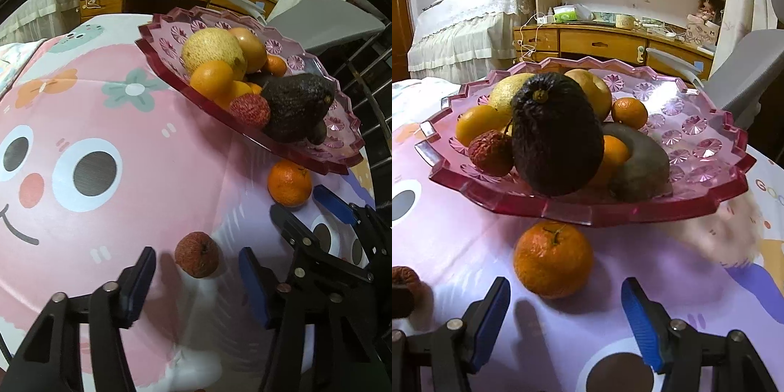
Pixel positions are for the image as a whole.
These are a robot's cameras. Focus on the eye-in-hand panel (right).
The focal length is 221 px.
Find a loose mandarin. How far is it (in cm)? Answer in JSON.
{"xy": [551, 259], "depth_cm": 11.0}
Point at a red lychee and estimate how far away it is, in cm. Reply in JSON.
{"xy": [490, 153], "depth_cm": 11.8}
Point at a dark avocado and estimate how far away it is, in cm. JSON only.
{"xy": [557, 137], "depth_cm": 9.8}
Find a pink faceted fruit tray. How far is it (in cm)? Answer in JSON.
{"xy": [702, 199], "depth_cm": 8.2}
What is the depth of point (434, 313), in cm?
12.2
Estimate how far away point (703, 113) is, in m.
0.17
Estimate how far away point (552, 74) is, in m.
0.09
